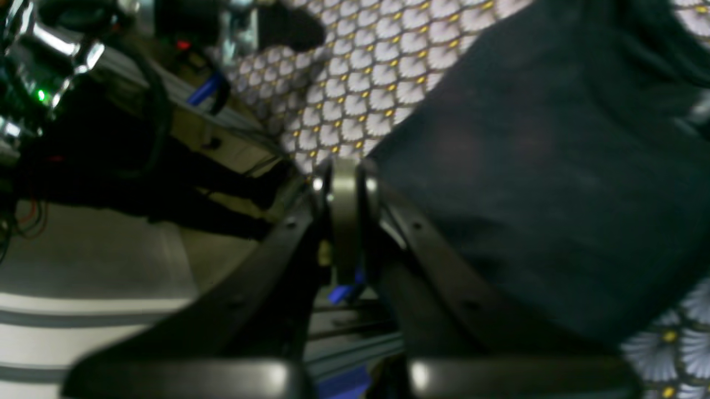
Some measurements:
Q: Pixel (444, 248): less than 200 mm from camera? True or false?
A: True
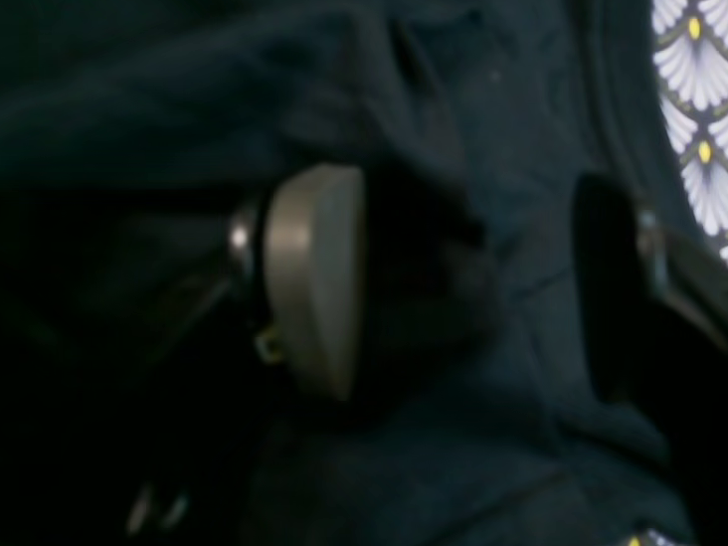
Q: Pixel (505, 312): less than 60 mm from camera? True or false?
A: False
